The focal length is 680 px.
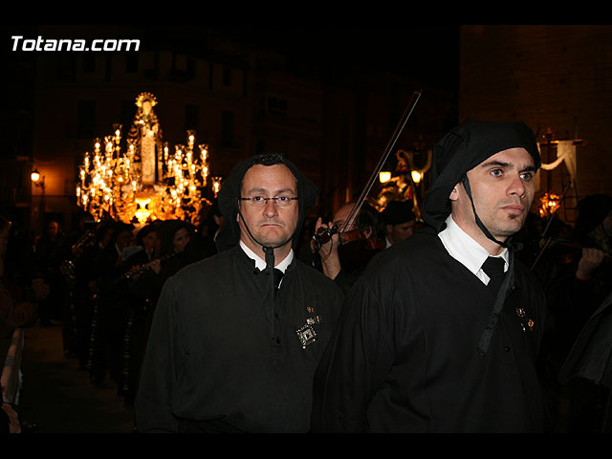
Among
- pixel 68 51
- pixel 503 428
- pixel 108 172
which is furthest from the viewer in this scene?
pixel 68 51

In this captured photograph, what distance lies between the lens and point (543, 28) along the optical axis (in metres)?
21.8

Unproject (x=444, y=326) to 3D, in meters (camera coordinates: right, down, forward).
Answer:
(0.54, 0.38, 2.65)

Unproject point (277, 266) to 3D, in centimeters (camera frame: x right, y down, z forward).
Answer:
(-15, 19, 356)

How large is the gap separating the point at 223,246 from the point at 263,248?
0.55m

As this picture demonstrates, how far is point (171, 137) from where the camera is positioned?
120 ft

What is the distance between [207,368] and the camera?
3.26m

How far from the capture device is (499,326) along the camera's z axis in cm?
272

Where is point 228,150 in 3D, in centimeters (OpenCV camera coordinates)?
(-444, -450, 3884)

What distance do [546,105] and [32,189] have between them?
2765cm

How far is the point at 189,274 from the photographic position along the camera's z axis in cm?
346

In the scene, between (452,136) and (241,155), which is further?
(241,155)

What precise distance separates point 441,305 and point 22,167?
41410mm

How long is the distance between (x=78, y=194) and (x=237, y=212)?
1832cm

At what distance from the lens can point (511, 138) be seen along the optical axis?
2771 mm

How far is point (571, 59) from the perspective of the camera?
21.3m

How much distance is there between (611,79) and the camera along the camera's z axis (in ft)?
68.1

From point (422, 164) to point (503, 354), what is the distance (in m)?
18.0

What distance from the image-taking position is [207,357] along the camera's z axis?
3.28 m

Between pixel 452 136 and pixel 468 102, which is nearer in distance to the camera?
pixel 452 136

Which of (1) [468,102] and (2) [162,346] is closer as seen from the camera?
(2) [162,346]

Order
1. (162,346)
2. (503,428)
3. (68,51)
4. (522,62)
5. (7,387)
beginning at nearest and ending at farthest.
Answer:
(503,428)
(162,346)
(7,387)
(522,62)
(68,51)

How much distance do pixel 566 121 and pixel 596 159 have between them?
1511 millimetres
